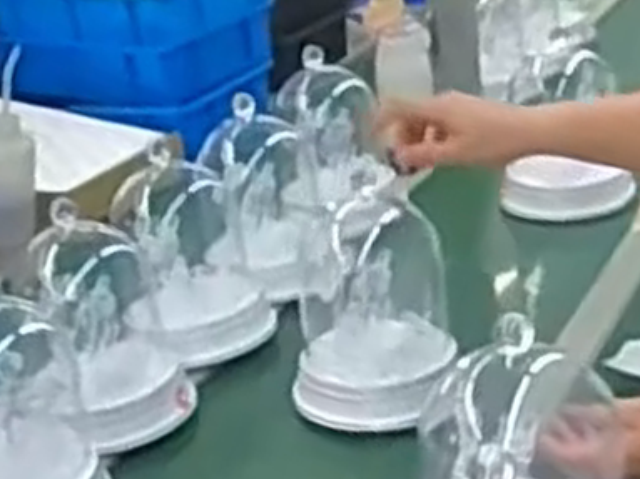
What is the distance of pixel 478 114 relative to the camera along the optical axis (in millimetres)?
1163

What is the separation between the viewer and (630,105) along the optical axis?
1.130m

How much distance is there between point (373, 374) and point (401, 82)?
0.643 metres

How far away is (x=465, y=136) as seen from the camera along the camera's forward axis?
1.166 meters

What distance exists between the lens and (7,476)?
1014mm

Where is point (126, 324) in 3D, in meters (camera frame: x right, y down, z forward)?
(-0.185, 0.081, 1.237)

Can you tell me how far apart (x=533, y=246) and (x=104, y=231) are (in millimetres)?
604

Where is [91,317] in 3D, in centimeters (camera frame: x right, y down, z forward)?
(-21.0, 7.2, 118.9)

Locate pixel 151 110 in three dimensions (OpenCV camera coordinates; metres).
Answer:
(-0.245, -0.186, 1.890)

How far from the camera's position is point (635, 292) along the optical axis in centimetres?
128.7

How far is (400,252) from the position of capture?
117.8 centimetres

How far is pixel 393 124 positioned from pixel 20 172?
0.596 metres

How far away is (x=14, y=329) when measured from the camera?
1.008 m

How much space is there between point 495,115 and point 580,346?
0.222m

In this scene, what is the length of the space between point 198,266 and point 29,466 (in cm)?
37.5

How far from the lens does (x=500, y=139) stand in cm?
116.2

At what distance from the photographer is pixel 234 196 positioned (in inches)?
54.91
